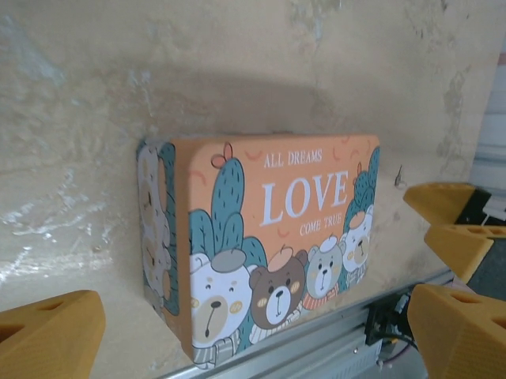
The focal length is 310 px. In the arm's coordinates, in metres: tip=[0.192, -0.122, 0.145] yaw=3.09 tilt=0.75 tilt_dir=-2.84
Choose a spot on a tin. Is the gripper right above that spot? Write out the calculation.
Tin: at (277, 237)
Going straight down, the gripper lands at: (112, 206)
Error right in the picture ≈ 0.074 m
Error up in the picture ≈ -0.017 m
Picture right, in the arm's axes = (cos(yaw), sin(yaw)) = (cos(3.09), sin(3.09)) = (-0.999, 0.052)
Picture up, in the arm's axes = (-sin(yaw), cos(yaw)) = (-0.052, -0.999)
Move = error right * picture right + error up * picture up = 0.074 * (-0.999, 0.052) + (-0.017) * (-0.052, -0.999) = (-0.073, 0.021) m
Goal = tip + move = (0.192, -0.122) + (-0.073, 0.021) = (0.119, -0.101) m
Length of the move = sqrt((-0.073)^2 + 0.021^2) = 0.076 m
Lined up (within 0.02 m)? 0.076 >= 0.02, so no
